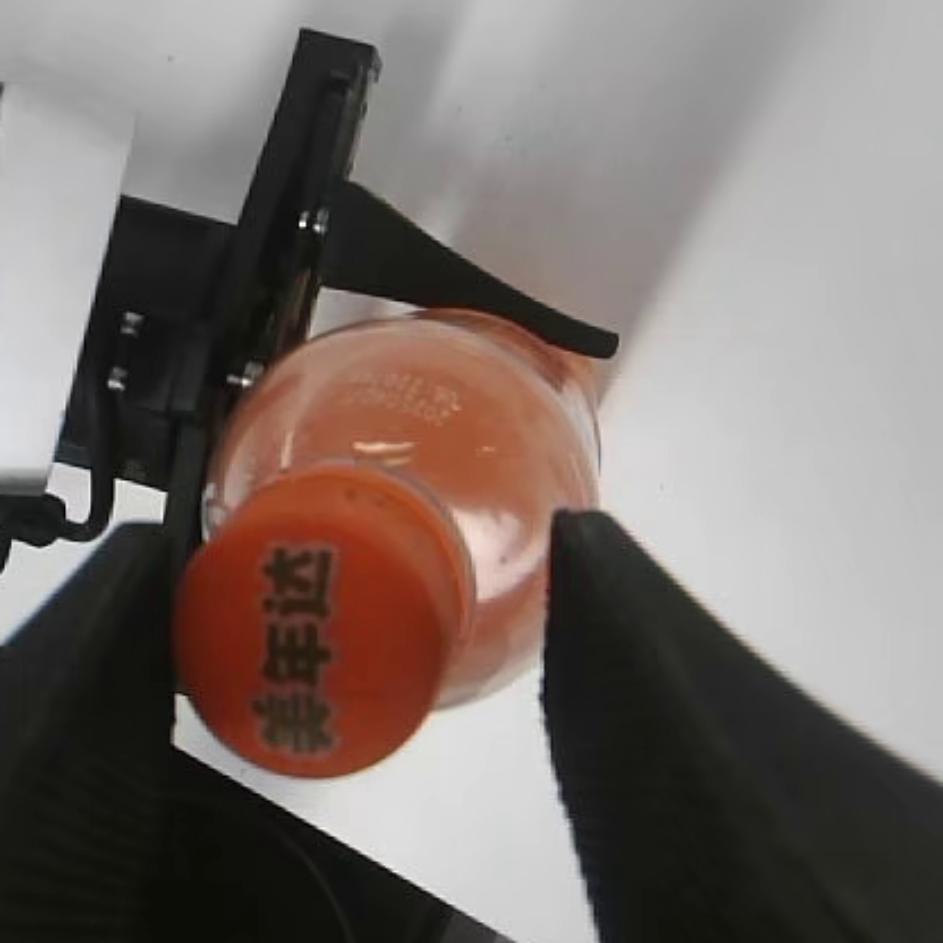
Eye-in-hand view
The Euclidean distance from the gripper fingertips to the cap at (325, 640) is 0.011m.
